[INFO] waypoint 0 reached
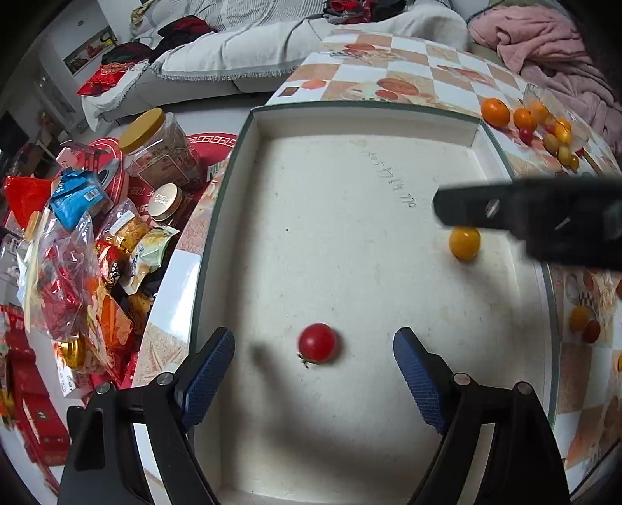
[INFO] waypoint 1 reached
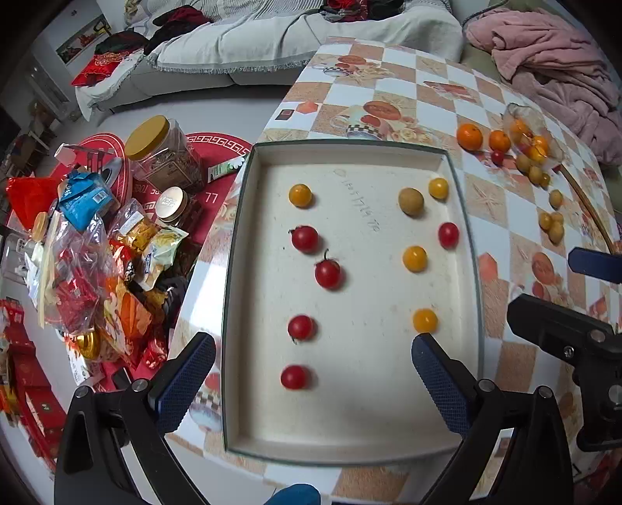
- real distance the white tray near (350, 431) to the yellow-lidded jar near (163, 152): 50 centimetres.
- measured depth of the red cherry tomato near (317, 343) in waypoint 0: 11 centimetres.
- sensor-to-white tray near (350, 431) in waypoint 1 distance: 17 centimetres.
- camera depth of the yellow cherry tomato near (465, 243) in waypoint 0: 13 centimetres.
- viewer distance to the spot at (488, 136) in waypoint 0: 14 centimetres.
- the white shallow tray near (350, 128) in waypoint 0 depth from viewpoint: 18 centimetres.
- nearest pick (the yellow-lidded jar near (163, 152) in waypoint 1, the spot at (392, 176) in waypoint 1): The spot at (392, 176) in waypoint 1.
